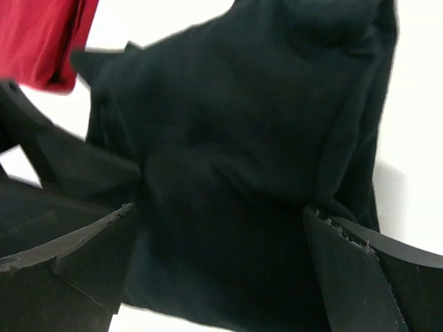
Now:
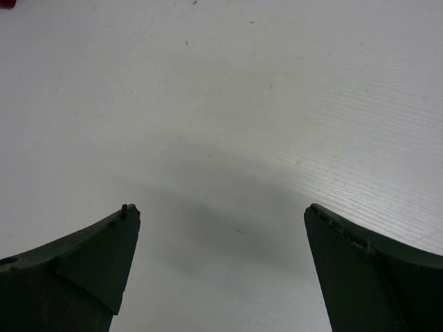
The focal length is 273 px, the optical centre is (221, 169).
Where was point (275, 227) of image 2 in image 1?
out of view
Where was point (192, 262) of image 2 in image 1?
out of view
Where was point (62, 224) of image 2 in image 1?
out of view
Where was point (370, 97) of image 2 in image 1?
out of view
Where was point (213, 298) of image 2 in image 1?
out of view
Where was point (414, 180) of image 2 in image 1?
out of view
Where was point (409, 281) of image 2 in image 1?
on the gripper
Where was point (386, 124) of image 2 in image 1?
out of view
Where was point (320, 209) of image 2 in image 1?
on the gripper
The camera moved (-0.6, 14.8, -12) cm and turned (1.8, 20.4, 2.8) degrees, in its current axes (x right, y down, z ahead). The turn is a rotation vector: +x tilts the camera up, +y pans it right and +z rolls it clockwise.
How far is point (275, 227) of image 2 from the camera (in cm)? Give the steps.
Same point in image 1: out of view, so can't triangulate
Estimated depth ~ 25.9 cm
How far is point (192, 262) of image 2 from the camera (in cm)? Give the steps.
Same point in image 1: out of view, so can't triangulate
Estimated depth ~ 27.4 cm
